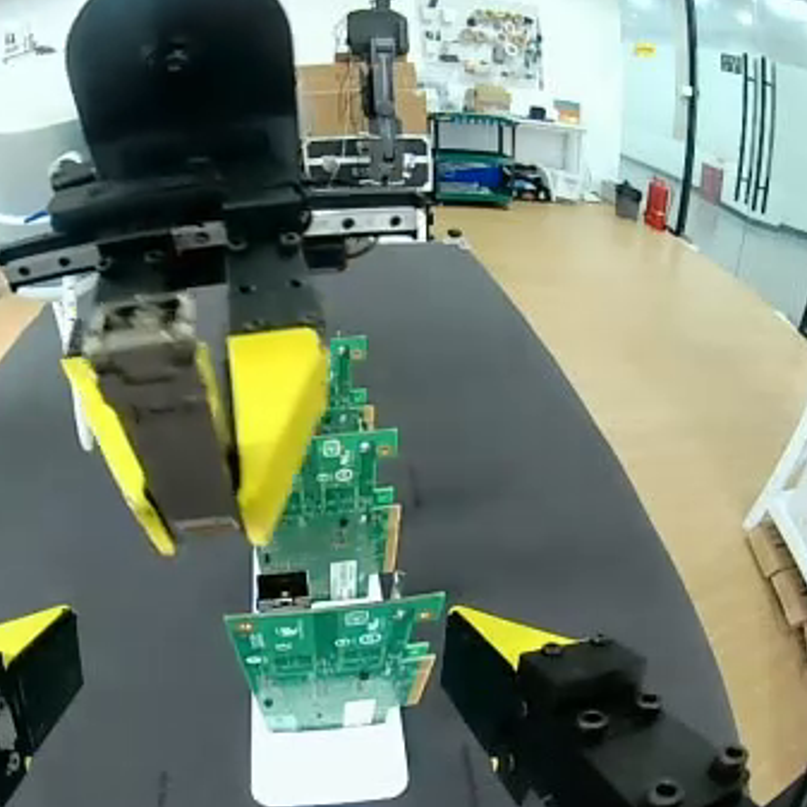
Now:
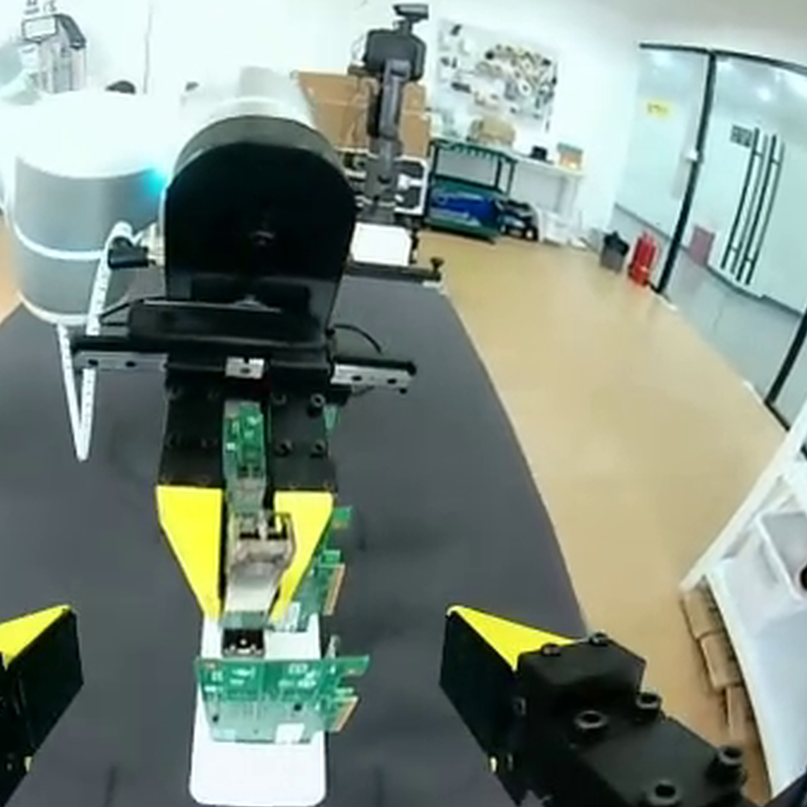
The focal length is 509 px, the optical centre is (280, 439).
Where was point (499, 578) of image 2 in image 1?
[572, 528]
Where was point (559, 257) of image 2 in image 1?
[574, 213]
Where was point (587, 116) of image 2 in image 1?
[577, 68]
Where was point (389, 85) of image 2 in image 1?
[377, 63]
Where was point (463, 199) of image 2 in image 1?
[470, 170]
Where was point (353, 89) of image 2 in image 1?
[342, 76]
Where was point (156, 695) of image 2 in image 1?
[206, 690]
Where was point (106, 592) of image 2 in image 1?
[144, 585]
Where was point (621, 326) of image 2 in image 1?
[647, 273]
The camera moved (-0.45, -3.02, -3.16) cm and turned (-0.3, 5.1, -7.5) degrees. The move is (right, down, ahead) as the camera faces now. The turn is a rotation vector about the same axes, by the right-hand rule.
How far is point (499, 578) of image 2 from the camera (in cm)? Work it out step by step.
Match in image 1: (572, 528)
Lens distortion: too large to triangulate
Depth ~ 36.8 cm
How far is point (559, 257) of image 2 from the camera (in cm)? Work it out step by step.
Match in image 1: (574, 213)
Lens distortion: too large to triangulate
Depth ~ 336.5 cm
